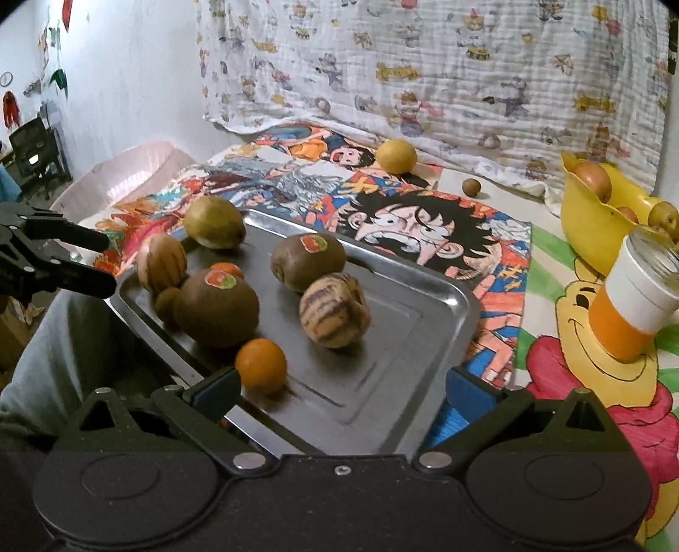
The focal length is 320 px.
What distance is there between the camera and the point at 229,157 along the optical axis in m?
0.492

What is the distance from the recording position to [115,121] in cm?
108.6

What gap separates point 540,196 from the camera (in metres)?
0.418

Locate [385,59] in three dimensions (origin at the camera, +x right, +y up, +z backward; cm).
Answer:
(6.9, 37.4, -40.6)

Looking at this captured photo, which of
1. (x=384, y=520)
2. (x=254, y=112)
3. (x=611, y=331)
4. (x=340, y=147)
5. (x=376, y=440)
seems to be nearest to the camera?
(x=384, y=520)

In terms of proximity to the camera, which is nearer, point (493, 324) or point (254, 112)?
point (493, 324)

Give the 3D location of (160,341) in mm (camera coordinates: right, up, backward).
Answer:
(-136, -36, -206)

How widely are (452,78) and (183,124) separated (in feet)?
2.790

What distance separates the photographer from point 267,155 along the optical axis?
19.96 inches

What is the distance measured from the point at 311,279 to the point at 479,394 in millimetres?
178

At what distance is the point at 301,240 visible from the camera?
0.257 metres

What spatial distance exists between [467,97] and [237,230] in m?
0.386

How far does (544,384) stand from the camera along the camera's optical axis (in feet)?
0.667

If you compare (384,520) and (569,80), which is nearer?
(384,520)

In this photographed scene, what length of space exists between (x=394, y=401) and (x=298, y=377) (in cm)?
6.7

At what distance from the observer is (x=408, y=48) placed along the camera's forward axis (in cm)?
37.8

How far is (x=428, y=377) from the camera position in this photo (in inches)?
8.30

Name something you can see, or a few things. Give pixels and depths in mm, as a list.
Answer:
- pink basin [127,174]: 1013 mm
- printed cloth [425,72]: 394 mm
- green pear [214,222]: 295 mm
- yellow bowl [590,225]: 268 mm
- small brown fruit [471,186]: 413 mm
- metal tray [408,293]: 276 mm
